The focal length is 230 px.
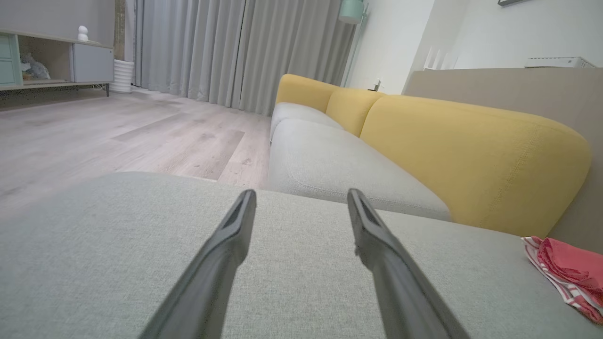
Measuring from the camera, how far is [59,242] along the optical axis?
22.9 centimetres

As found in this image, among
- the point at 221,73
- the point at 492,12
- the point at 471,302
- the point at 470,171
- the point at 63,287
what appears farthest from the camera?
the point at 221,73

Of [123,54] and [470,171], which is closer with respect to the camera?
[470,171]

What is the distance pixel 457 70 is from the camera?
4.243ft

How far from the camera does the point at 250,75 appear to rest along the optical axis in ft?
11.24

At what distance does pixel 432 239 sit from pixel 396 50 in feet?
7.06

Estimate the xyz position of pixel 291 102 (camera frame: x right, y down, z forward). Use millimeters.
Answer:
(-111, -942, 2807)

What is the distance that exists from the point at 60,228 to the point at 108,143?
1424 mm

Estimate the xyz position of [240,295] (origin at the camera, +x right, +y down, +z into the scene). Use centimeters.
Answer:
(-5.8, 11.1, 21.7)

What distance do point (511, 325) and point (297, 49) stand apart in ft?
12.33

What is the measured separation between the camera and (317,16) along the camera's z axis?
10.586 feet

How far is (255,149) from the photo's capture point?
75.25 inches

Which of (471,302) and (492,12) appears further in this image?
(492,12)

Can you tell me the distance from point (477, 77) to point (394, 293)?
151.0 cm

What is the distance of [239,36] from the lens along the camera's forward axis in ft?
10.52

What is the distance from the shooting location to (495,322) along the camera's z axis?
0.25 m

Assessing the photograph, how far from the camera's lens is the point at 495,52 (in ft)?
4.42

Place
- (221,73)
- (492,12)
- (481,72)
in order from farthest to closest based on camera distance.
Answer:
(221,73) > (492,12) > (481,72)

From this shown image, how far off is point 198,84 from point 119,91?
1043mm

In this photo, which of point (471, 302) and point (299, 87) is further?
point (299, 87)

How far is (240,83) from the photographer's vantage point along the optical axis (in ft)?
11.34

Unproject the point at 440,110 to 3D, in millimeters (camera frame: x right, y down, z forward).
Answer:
(598, -293, 968)

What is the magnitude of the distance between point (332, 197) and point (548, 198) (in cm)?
65.2
